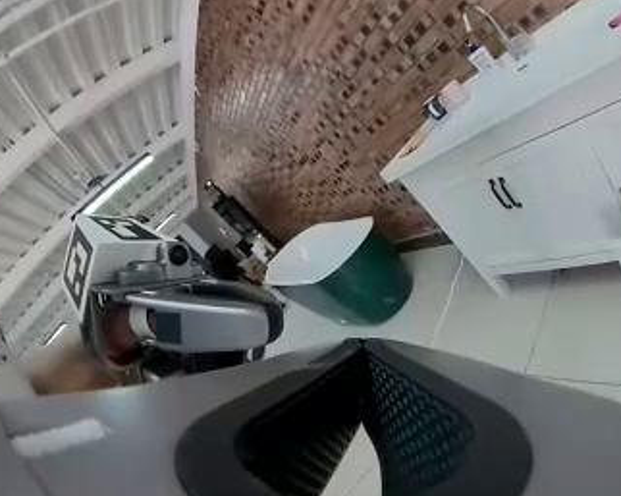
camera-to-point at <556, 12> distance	0.55m
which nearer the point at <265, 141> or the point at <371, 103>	the point at <371, 103>
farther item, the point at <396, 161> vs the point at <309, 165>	the point at <309, 165>
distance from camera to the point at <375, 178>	1.91m
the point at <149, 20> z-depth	2.02m
